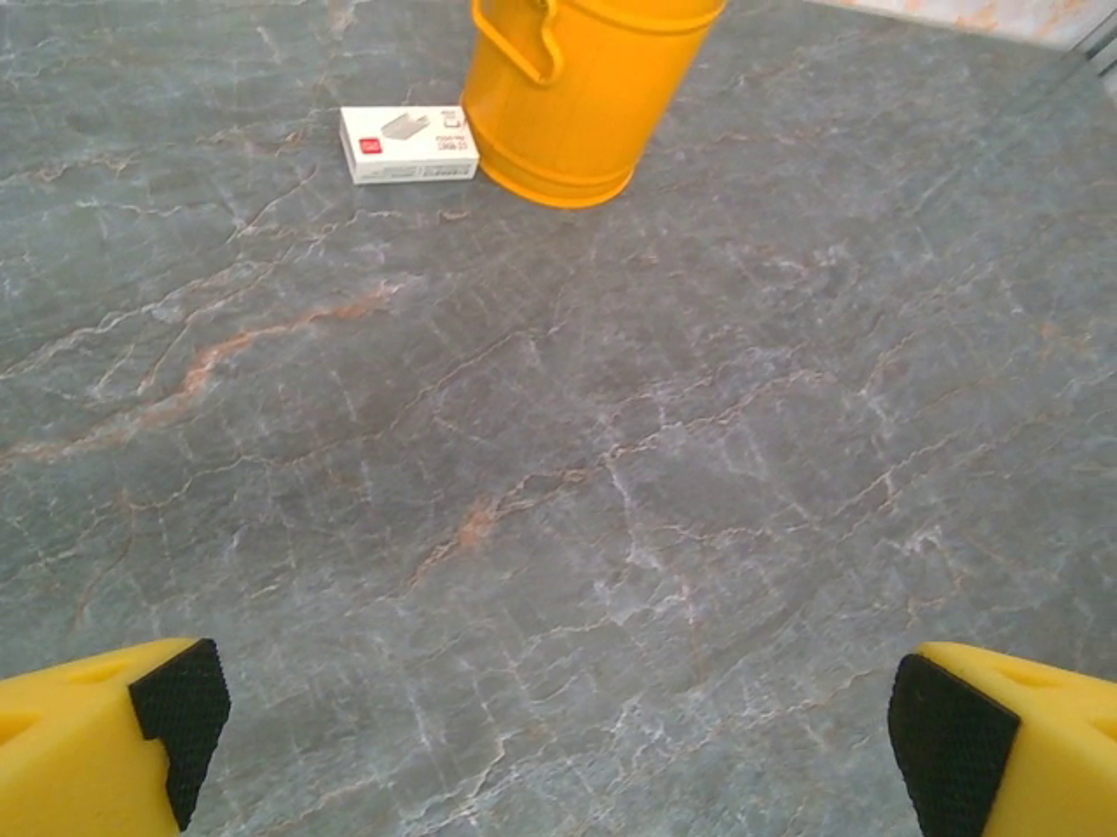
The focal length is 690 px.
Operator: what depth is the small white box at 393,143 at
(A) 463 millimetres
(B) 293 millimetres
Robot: (B)
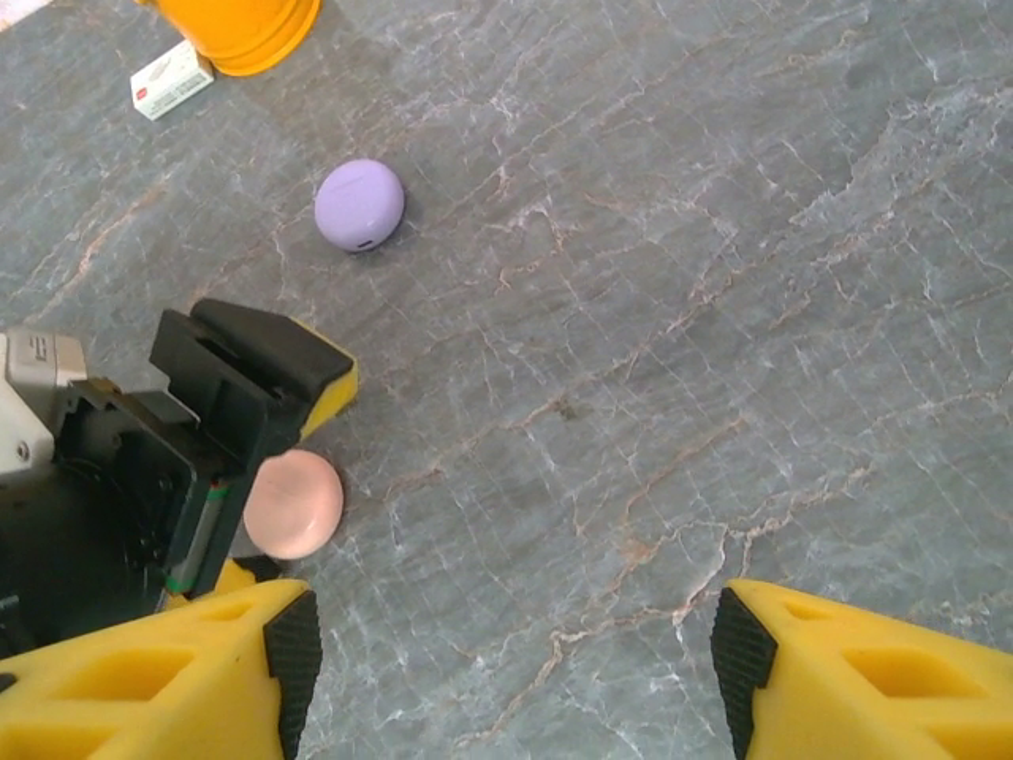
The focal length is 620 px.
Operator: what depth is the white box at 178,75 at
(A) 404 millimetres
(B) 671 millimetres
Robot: (A)
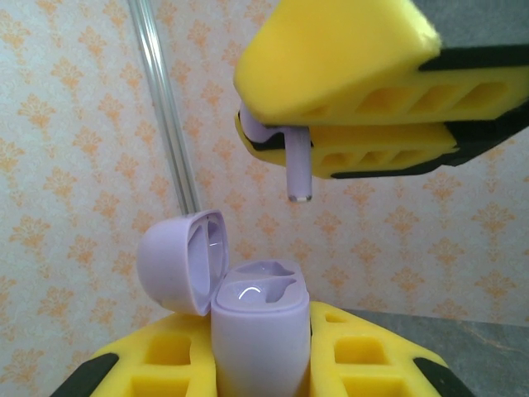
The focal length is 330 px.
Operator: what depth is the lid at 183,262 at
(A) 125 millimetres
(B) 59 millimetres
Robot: (B)
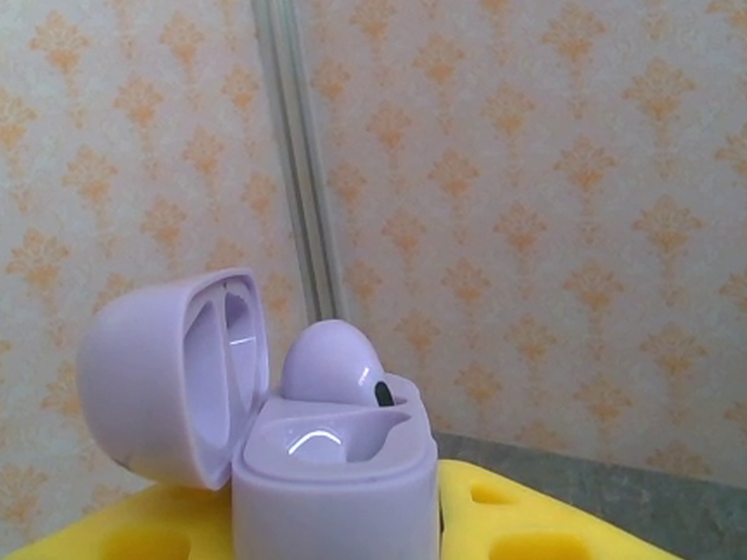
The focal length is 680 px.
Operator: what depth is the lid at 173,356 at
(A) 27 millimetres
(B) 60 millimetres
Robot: (B)
